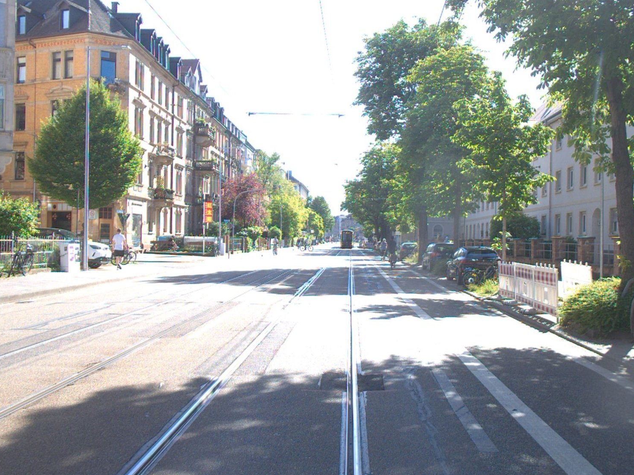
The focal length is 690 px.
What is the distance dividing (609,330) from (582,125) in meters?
5.71

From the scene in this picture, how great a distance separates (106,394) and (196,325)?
5.43 metres

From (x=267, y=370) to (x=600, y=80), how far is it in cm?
908

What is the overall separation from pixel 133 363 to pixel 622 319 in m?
8.38

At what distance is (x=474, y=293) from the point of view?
72.2 feet

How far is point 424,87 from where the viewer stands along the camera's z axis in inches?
1287

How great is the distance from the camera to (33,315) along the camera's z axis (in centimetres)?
1405

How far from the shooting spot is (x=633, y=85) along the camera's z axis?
12.8 m

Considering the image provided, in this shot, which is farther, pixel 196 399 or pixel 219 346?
pixel 219 346

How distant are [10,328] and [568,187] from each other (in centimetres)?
4231

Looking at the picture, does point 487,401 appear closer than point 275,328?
Yes

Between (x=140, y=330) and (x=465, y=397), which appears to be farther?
(x=140, y=330)

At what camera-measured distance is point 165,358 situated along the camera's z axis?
881 centimetres

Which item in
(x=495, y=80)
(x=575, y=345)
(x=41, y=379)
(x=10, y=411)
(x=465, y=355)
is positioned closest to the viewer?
(x=10, y=411)

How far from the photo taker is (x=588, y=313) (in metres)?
12.5

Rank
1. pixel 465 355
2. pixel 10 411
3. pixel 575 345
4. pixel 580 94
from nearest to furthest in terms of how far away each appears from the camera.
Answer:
pixel 10 411
pixel 465 355
pixel 575 345
pixel 580 94

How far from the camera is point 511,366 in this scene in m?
8.69

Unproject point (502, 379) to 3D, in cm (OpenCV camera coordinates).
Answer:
(212, 155, 782)

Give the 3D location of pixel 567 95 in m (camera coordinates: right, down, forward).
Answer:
(5.82, -3.15, 15.90)

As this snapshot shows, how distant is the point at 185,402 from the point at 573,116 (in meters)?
12.1

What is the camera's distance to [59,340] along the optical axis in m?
10.3

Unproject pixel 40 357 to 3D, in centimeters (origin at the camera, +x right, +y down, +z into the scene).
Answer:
(-354, 147, 898)

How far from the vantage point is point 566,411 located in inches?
252
